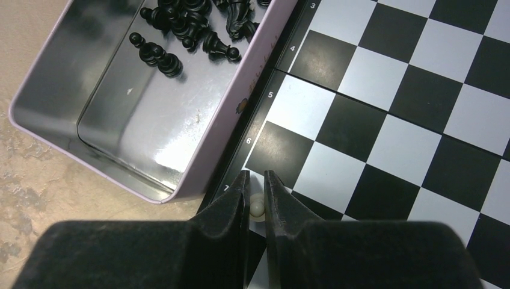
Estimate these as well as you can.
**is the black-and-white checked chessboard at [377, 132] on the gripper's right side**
Yes.

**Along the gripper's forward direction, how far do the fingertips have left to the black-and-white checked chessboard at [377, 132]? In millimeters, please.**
19 millimeters.

